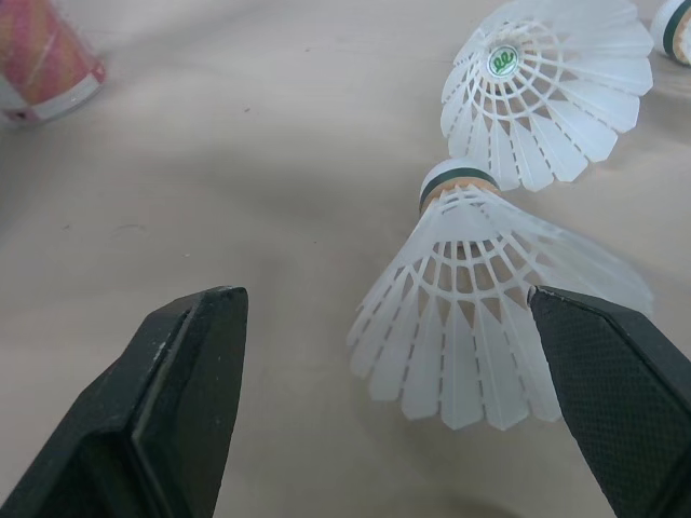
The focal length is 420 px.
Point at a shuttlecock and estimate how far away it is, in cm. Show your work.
Position in the image: (539, 91)
Edge pixels: (442, 95), (642, 95)
Span in the image = 642 - 442 = 200 px
Actual span ≈ 7.4 cm
Depth = focal length × actual span / span in the image = 420 × 7.4 / 200 = 15.5 cm
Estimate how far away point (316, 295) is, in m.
0.136
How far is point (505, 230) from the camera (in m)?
0.125
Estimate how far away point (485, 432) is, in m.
0.100
